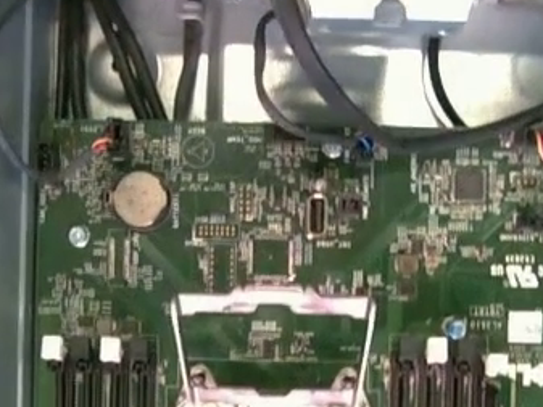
Operator: Estimate how far from the lens the motherboard at (252, 192) is. (Unit: millimetres)
Robot: Close to 244 mm.
Operator: Say whether the point at (197, 303) is located less than 520 mm from the camera that shot this.
Robot: Yes.
Operator: The point at (178, 10) is less than 150 mm from camera, true?
Robot: No.
